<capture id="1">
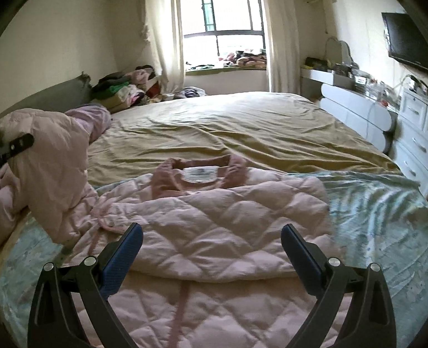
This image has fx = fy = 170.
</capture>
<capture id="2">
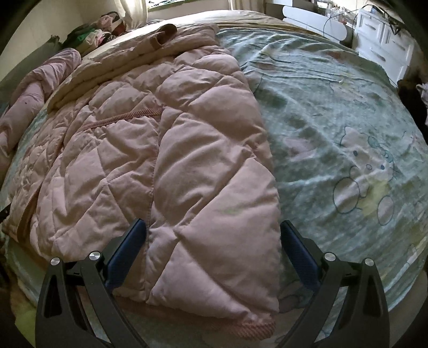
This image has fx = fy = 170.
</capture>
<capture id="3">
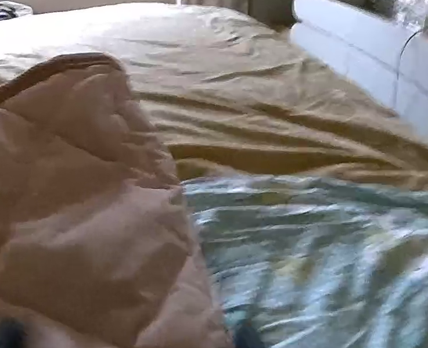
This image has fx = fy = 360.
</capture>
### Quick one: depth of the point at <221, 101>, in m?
0.49 m.

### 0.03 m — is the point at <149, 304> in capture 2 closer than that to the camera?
No.

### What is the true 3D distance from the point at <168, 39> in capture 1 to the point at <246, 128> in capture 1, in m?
2.15 m.

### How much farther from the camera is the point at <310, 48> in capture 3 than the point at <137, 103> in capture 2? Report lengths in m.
1.65 m.

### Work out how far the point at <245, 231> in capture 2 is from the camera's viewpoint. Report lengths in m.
0.07 m.

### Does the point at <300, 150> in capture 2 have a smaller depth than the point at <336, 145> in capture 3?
Yes.

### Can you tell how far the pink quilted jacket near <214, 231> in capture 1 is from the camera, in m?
0.26 m.

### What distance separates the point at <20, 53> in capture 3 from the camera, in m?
0.68 m.

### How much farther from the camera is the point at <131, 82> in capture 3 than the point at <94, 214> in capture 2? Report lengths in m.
0.44 m.

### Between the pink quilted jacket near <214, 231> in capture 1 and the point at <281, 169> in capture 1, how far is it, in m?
0.27 m.

